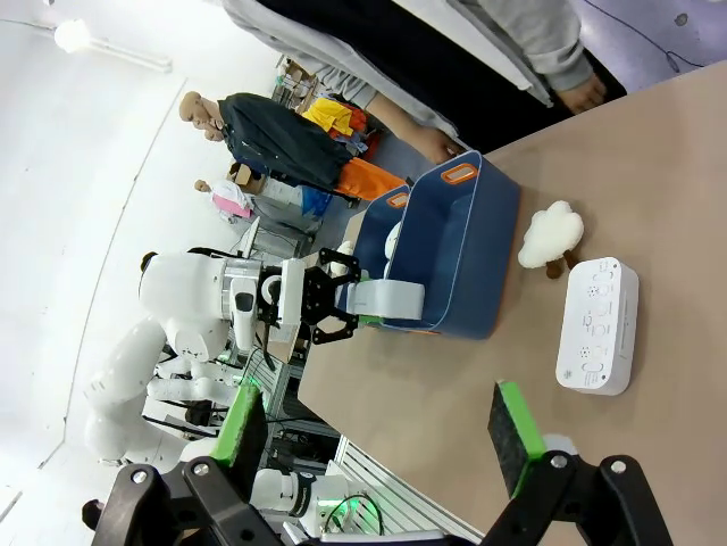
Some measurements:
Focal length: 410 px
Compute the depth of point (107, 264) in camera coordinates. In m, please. 4.33 m
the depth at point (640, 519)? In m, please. 0.06 m
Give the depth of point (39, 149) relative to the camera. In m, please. 3.72 m
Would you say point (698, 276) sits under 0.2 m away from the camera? No
